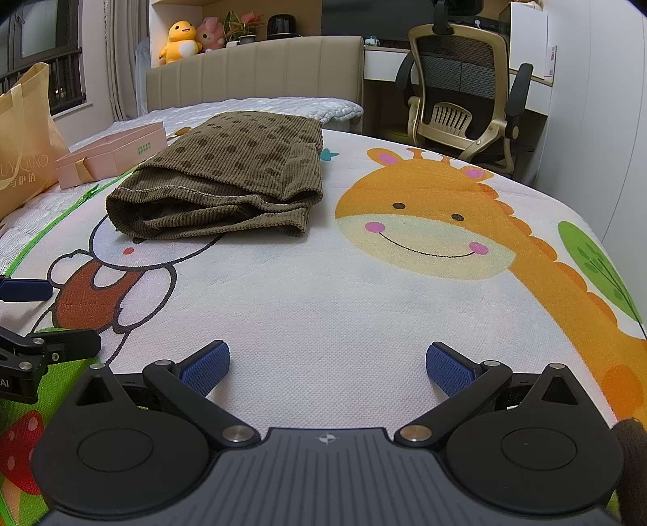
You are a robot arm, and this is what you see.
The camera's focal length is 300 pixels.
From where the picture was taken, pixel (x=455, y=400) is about 6.5 cm away.
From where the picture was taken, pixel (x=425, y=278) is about 19.1 cm away.
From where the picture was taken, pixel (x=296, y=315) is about 16.6 cm away.
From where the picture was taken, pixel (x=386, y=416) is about 11.9 cm away.
